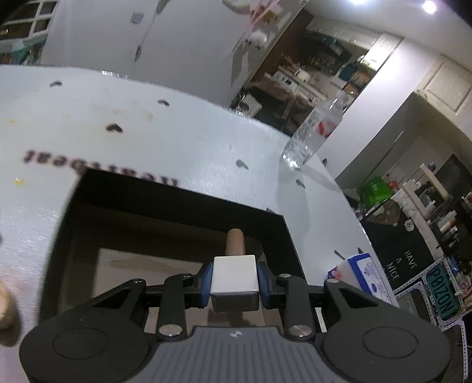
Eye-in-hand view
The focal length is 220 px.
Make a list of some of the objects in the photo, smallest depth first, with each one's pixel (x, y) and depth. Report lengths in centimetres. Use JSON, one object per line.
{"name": "black open box", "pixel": [110, 210], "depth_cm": 17.8}
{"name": "blue and white box", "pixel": [359, 271], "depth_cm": 27.4}
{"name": "clear plastic bottle", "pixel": [324, 118], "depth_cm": 43.2}
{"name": "black sign", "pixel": [402, 252], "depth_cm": 114.8}
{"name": "green plastic bag", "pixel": [375, 191], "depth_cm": 161.5}
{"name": "beige round object", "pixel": [301, 74], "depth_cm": 224.1}

